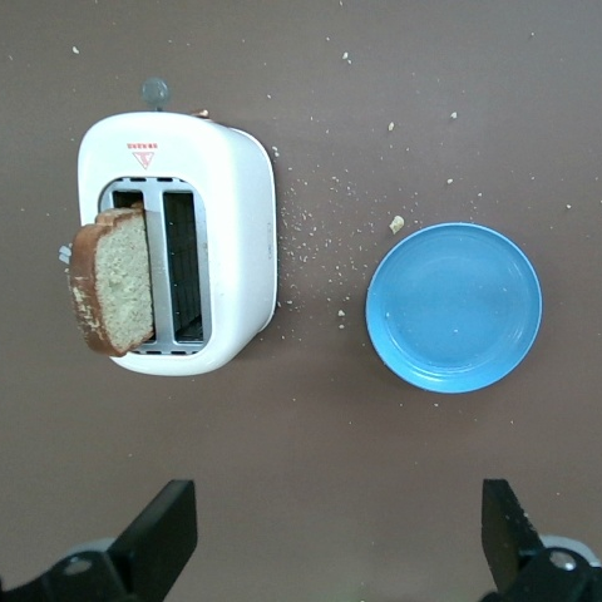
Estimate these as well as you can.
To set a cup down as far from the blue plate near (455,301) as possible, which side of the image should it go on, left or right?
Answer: left
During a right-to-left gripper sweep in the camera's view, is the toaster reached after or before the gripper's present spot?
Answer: after
